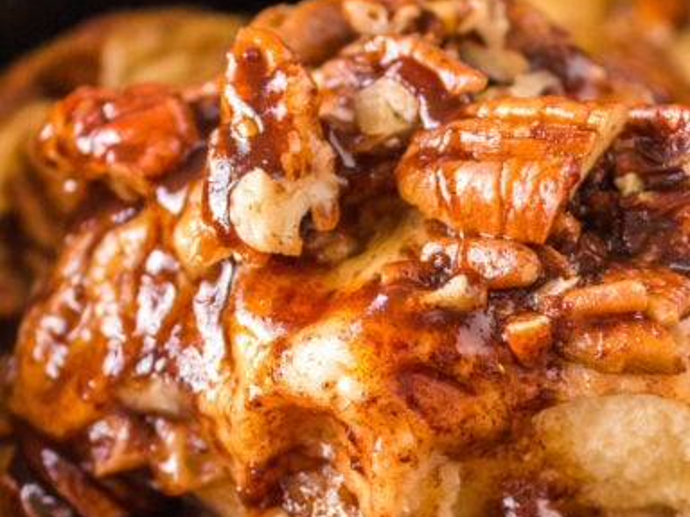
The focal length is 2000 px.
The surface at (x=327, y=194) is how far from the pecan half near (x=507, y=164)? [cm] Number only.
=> 1.9
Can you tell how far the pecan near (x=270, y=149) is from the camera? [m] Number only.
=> 0.189
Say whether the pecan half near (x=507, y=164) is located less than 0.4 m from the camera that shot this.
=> Yes
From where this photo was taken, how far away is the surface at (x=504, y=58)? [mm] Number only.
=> 209
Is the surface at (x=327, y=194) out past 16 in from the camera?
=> No
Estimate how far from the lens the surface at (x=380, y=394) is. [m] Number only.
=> 0.184
